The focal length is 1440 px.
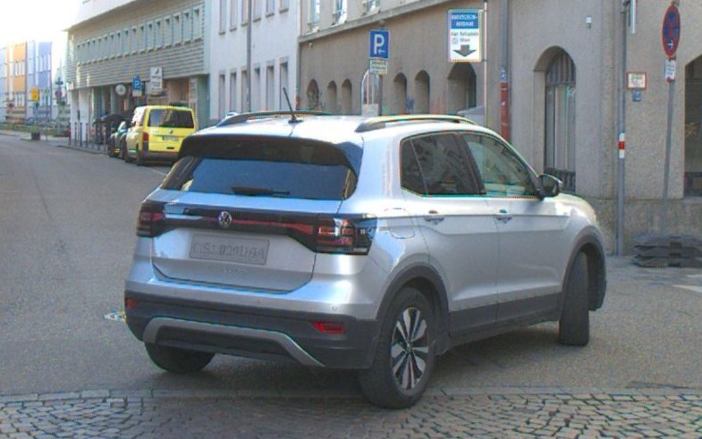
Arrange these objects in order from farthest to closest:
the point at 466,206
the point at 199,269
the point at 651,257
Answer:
the point at 651,257
the point at 466,206
the point at 199,269

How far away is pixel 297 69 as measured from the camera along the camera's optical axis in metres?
39.6

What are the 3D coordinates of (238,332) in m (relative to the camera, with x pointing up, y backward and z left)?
(-0.58, -7.88, 0.61)

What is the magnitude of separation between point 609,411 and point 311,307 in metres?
1.89

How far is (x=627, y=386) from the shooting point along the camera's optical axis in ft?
29.1

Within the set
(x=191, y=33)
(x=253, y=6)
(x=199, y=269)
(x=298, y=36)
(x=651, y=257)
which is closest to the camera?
(x=199, y=269)

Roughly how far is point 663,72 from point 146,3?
48.8 meters

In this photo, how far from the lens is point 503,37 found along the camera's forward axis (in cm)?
2202

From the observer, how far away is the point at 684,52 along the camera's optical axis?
18.1 m

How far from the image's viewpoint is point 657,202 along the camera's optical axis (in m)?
18.1

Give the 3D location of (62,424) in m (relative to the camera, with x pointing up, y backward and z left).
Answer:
(-1.02, -7.63, 1.52)

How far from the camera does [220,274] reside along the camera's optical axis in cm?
804

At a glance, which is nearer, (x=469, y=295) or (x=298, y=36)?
(x=469, y=295)

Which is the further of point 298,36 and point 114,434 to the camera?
point 298,36

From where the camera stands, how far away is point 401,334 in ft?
26.7

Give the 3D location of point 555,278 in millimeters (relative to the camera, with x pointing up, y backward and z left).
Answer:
(-374, -9725, -1368)

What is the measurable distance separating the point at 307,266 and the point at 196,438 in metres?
1.05

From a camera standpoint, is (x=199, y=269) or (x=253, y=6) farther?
(x=253, y=6)

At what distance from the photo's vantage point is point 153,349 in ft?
28.3

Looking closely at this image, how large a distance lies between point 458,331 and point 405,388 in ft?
2.50

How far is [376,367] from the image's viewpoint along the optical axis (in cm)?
790

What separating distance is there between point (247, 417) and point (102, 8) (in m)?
71.9

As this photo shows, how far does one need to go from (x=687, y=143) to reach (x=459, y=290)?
10.4 m
